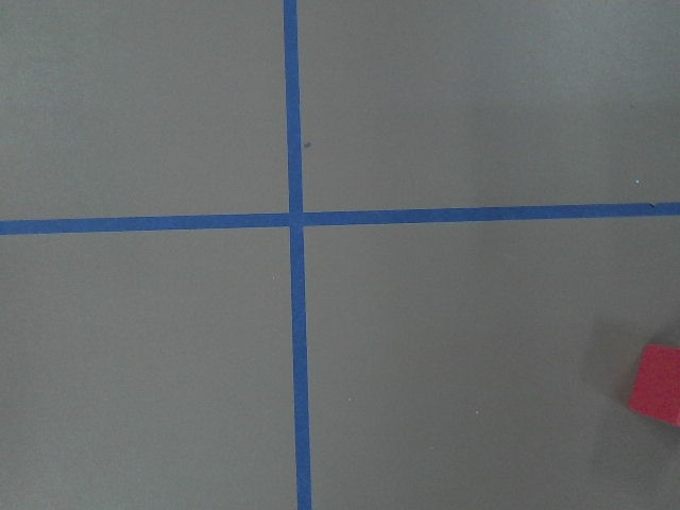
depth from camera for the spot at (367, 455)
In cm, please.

35.5

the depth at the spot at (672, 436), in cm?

36.3

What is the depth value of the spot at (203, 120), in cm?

36.2

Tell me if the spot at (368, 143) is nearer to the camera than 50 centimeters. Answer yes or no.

Yes.

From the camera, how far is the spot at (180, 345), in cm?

35.4

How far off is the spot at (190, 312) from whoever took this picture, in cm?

35.5

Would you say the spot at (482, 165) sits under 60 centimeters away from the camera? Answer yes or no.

Yes.

